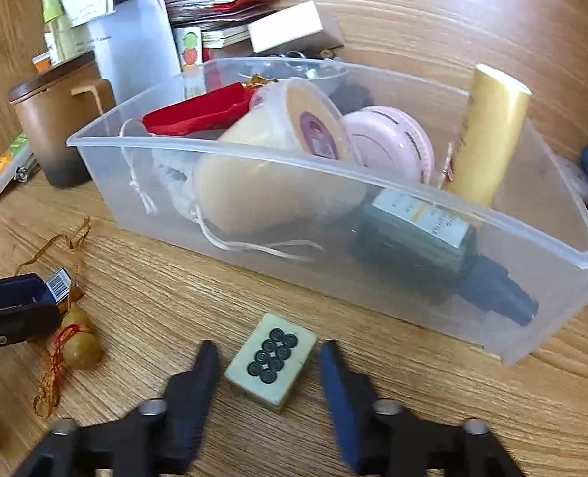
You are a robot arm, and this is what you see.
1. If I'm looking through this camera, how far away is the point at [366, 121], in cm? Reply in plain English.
The distance from the camera to the point at [366, 121] is 15 cm.
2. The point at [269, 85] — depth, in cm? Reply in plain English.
Relative to the camera, the point at [269, 85] sits at a depth of 12 cm.
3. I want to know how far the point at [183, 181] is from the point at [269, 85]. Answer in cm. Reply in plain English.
From the point at [183, 181] to the point at [269, 85] it is 6 cm.
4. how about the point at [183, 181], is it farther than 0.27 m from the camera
No
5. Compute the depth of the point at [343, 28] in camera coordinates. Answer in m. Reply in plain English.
The camera sees the point at [343, 28] at a depth of 0.27 m.
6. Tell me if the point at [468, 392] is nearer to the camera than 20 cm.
Yes
